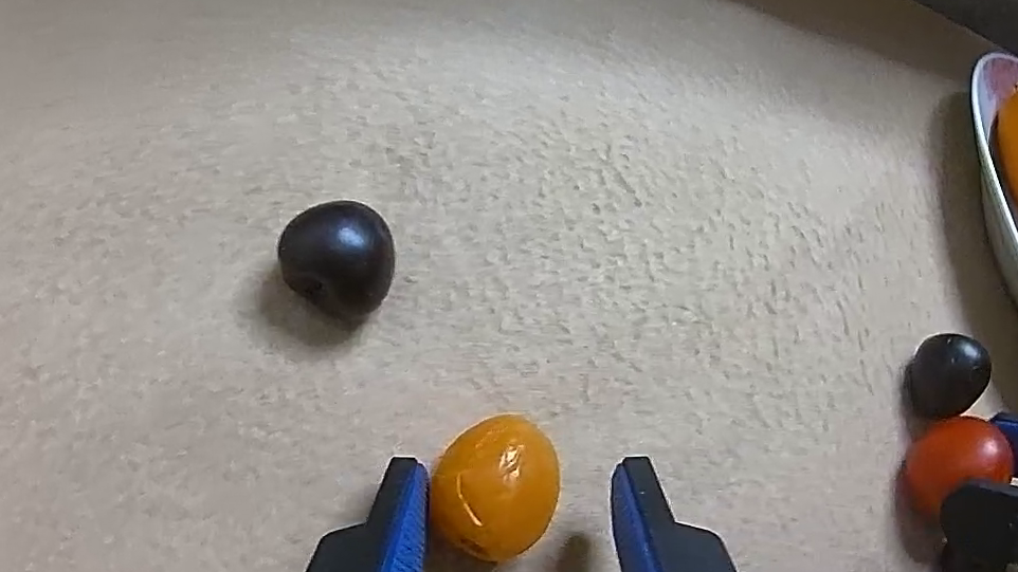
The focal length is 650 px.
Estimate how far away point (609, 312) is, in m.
0.15
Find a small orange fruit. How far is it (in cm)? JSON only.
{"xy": [495, 485], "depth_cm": 11.4}
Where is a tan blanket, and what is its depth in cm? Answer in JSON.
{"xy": [215, 81], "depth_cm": 14.4}
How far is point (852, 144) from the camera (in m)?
0.20
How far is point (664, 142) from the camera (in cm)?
17.4
